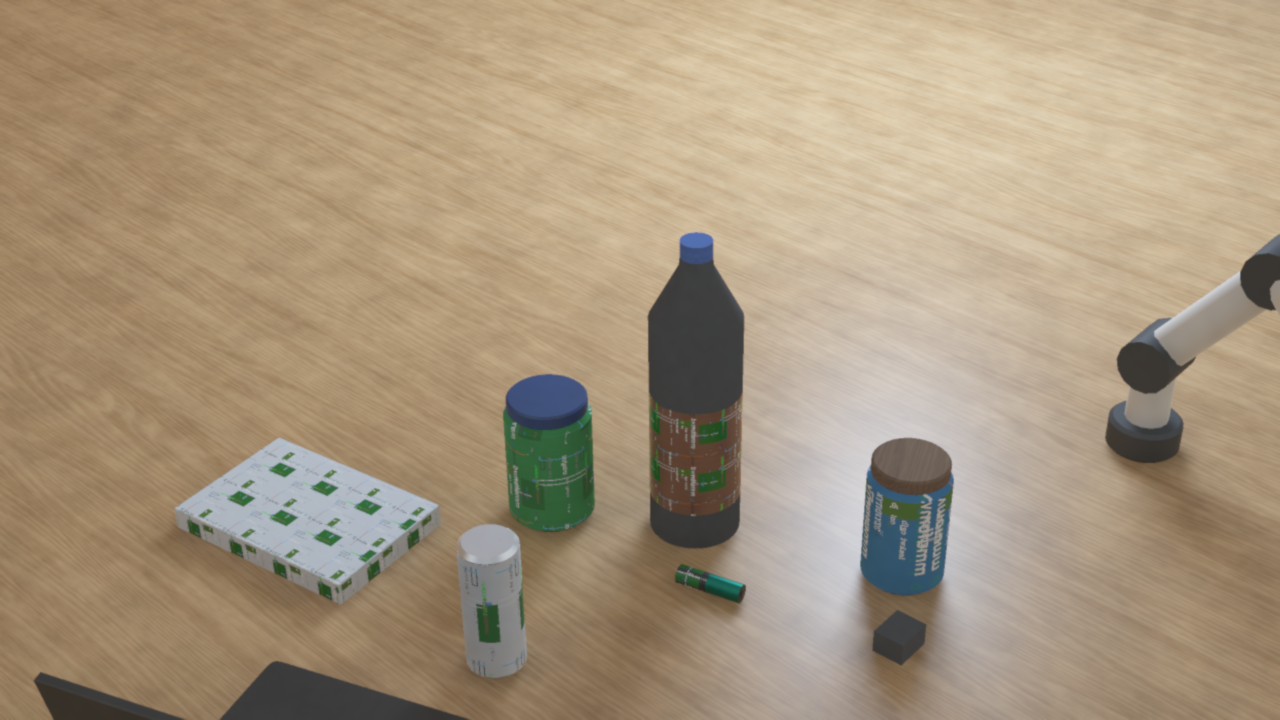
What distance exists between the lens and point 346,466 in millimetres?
1690

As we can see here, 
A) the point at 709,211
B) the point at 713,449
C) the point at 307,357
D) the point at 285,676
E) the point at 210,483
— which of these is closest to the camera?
the point at 285,676

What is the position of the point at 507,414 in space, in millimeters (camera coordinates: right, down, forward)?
(-126, 52, 1595)

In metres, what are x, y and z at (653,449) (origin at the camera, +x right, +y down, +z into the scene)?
(0.013, 0.084, 1.579)

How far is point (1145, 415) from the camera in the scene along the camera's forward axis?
1704 mm

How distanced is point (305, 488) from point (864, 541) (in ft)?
1.808

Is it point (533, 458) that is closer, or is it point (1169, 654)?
point (1169, 654)

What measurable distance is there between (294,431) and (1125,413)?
2.857 feet

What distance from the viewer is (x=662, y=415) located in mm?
1544

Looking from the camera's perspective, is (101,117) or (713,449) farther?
(101,117)

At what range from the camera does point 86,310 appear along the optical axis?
2.011 metres

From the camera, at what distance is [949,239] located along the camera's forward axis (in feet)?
7.009

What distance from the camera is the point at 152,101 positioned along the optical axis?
254.6 centimetres

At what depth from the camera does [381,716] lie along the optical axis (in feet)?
4.611

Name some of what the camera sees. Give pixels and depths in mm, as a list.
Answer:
- bottle (695, 402): 1520 mm
- jar (906, 516): 1492 mm

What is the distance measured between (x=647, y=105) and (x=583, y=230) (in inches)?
16.10

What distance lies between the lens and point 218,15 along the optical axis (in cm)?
285.5

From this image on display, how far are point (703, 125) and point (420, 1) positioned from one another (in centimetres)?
71.3
